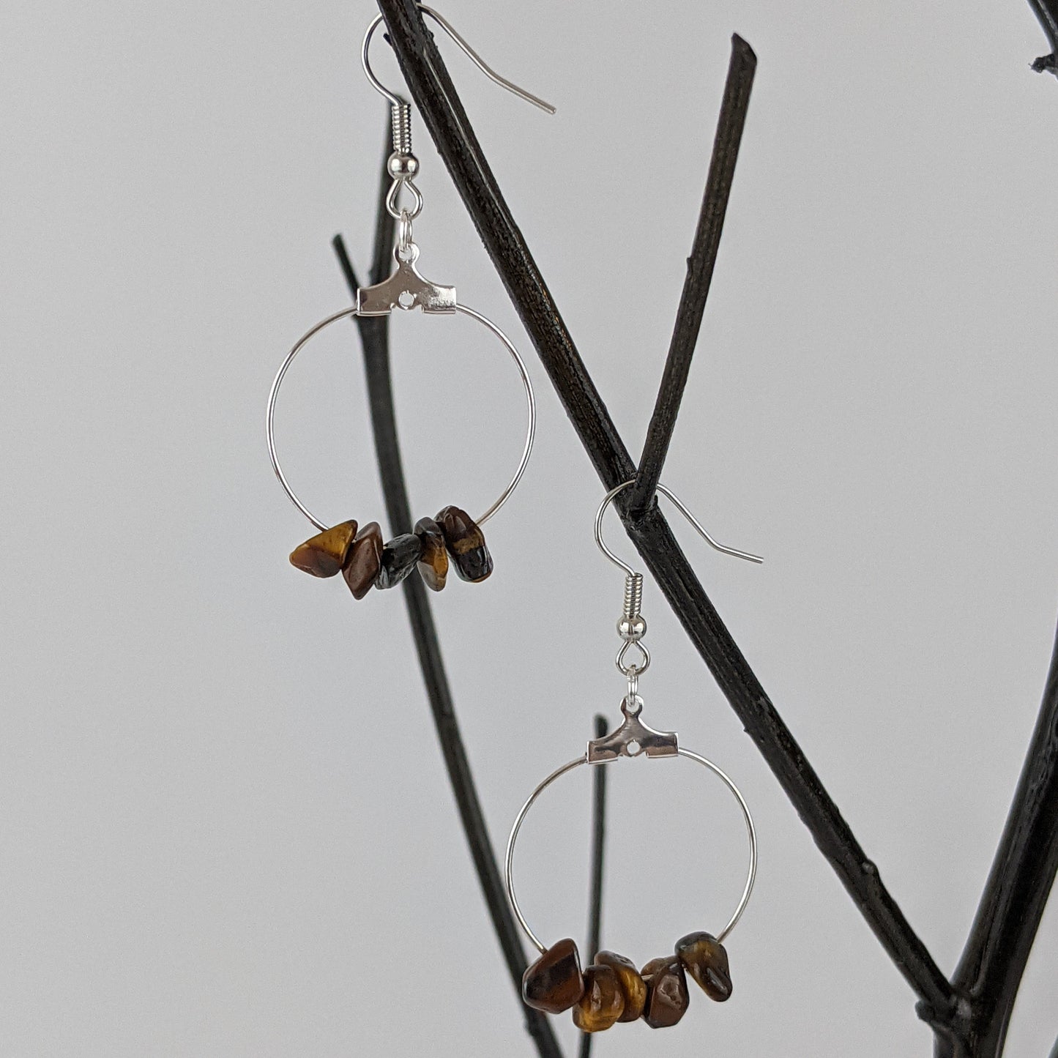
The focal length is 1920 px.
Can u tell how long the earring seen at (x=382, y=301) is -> approximately 56 mm
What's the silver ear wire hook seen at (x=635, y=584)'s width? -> approximately 16 mm
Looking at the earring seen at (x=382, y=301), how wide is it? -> approximately 25 mm
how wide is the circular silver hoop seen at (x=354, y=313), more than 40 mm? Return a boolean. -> false
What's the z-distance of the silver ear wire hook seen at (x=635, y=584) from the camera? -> approximately 190 mm
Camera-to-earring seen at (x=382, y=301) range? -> approximately 184 mm
